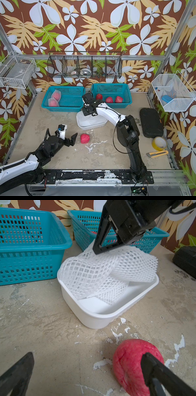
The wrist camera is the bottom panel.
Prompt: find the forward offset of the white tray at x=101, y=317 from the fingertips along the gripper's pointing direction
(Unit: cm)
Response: 8.4cm

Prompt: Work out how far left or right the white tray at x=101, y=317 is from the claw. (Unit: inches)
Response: right 0.9in

